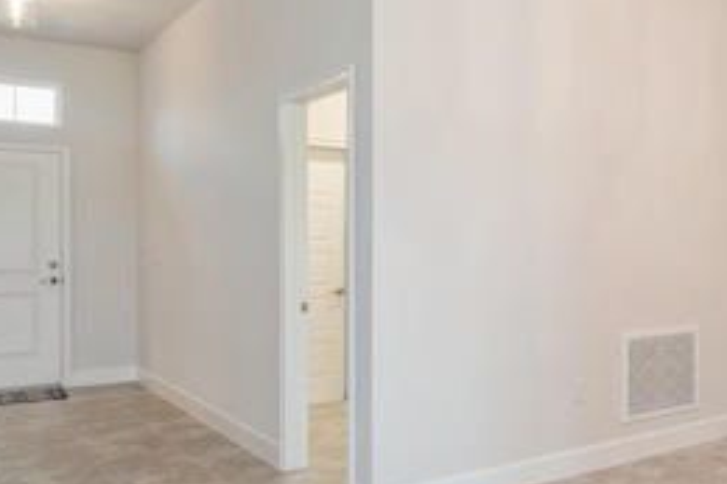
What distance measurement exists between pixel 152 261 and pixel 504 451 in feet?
14.2

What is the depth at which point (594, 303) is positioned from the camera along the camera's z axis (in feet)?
14.5

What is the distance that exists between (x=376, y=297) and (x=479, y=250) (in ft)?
2.01

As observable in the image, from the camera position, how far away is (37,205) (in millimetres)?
7938

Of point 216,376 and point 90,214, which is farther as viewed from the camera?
point 90,214

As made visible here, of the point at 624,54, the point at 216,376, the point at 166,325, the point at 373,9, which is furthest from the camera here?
the point at 166,325

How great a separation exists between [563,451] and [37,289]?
5.35 meters

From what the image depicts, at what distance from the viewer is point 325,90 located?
4.39 m

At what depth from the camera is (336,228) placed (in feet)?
21.8

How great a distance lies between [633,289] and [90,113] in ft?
17.7

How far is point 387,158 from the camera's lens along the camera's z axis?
3.82 m

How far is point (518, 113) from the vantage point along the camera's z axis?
4152 mm

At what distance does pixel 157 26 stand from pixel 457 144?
4.03 meters

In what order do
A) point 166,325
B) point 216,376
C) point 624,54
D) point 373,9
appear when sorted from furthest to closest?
point 166,325 > point 216,376 > point 624,54 > point 373,9

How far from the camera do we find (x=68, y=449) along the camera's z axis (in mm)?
5611

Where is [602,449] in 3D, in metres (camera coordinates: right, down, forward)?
(1.36, 1.18, 4.39)

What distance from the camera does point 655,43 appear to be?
466 centimetres

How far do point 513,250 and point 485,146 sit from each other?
555 mm

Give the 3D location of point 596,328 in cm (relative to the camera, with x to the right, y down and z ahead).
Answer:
(133, 50, 442)

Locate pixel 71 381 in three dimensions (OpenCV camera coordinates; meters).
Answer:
(-2.44, 1.25, 7.97)

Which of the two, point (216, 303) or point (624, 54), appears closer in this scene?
point (624, 54)

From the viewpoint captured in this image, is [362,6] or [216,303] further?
[216,303]

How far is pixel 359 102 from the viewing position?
3937 mm
